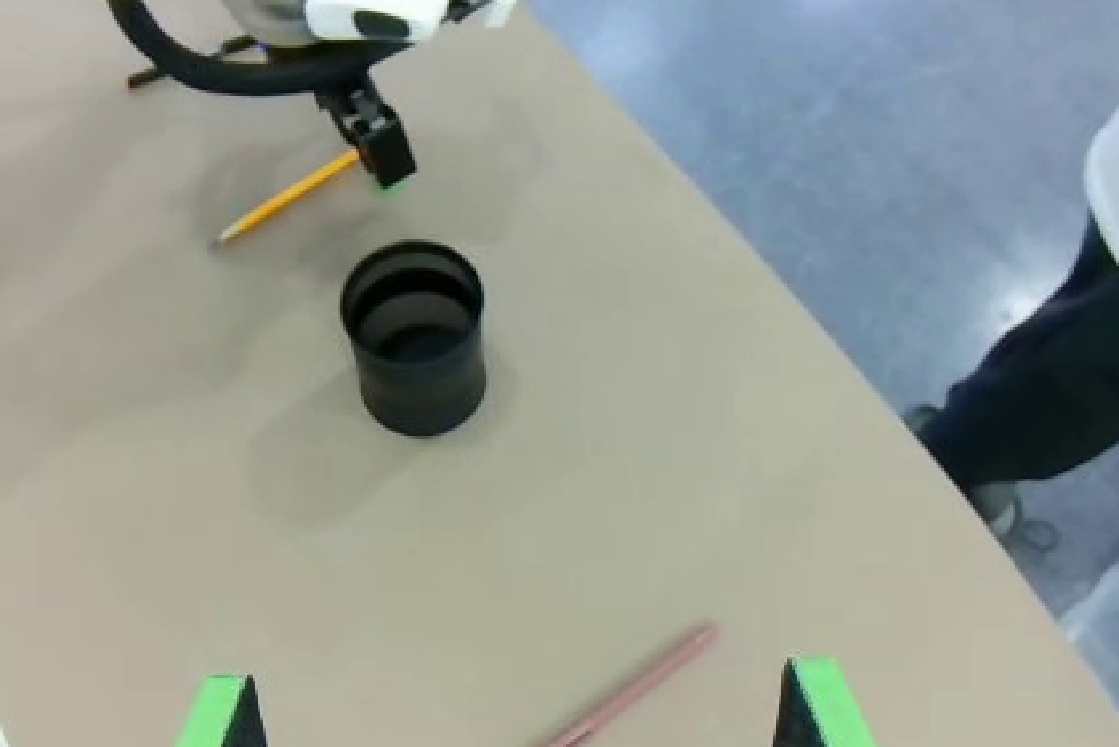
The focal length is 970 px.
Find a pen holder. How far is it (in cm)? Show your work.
Position in the image: (413, 293)
Endpoints: (409, 242), (416, 434)
Apparent size = √((416 − 409)² + (434 − 242)²) = 192 px
Real size ≈ 11.8 cm
Depth = focal length × real size / apparent size = 970 × 11.8 / 192 = 59.6 cm
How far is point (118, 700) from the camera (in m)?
0.535
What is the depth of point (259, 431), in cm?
60.9
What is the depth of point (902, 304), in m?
1.753
